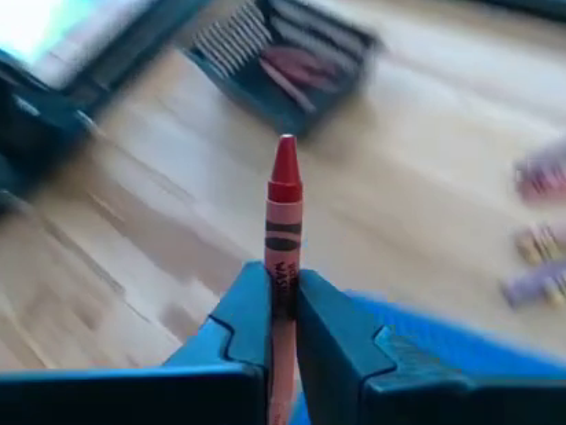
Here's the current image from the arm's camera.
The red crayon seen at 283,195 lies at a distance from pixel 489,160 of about 311mm.
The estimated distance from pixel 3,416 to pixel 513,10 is 498mm.
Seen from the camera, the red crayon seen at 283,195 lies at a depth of 95mm.
